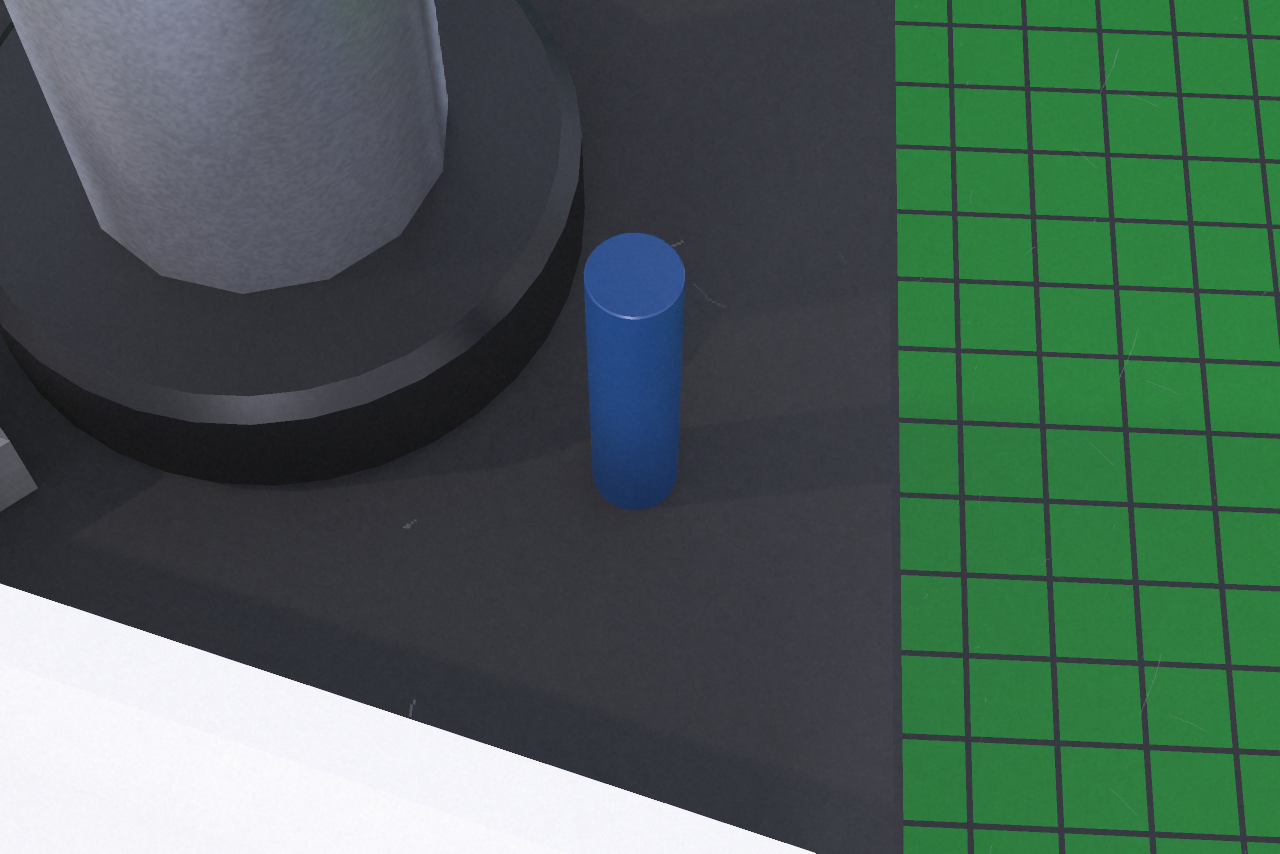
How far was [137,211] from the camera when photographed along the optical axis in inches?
15.10

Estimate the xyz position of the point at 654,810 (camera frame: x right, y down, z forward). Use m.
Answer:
(0.002, 0.058, 0.315)

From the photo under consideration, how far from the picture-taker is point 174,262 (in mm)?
398

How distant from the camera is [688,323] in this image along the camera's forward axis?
44.0cm

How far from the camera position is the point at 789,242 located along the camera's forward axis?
449mm

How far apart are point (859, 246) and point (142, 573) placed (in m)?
0.165

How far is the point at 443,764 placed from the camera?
318 mm

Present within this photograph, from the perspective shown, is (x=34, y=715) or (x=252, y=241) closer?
(x=34, y=715)

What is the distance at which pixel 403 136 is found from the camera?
388 millimetres

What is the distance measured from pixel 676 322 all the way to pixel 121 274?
0.383 feet

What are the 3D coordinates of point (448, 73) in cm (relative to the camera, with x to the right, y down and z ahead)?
(-3.9, -7.2, 42.6)

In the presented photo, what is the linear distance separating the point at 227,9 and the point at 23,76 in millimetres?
115

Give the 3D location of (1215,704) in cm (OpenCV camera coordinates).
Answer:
(29.8, 14.4, 107.5)

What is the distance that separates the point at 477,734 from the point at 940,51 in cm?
93.6

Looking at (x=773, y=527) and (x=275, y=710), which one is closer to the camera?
(x=275, y=710)

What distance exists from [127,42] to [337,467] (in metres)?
0.109

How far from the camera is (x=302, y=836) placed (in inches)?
14.26

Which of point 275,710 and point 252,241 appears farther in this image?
point 252,241

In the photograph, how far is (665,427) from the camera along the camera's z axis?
39.2cm

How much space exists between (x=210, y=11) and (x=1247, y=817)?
2.797ft

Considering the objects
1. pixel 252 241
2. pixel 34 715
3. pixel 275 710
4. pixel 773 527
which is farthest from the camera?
pixel 773 527

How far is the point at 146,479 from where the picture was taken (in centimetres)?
42.3

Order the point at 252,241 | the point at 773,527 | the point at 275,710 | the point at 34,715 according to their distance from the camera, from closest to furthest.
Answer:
the point at 275,710
the point at 34,715
the point at 252,241
the point at 773,527
